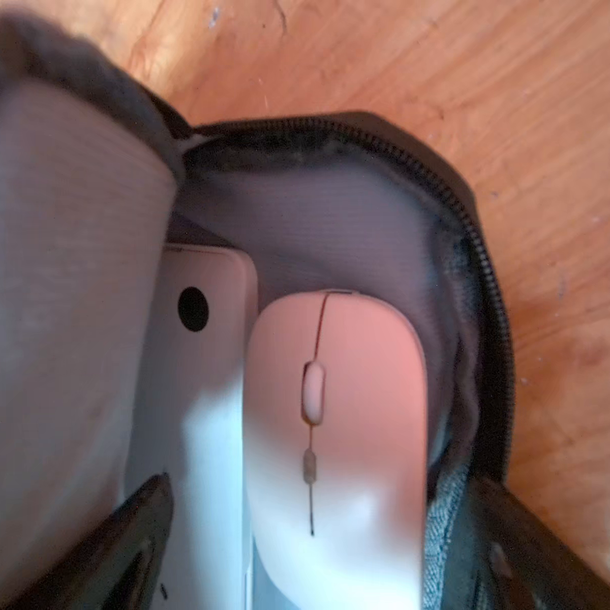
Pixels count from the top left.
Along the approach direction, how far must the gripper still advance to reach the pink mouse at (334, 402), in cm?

2.0 cm

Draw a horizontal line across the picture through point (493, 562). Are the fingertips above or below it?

above

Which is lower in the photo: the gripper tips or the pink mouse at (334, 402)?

the gripper tips

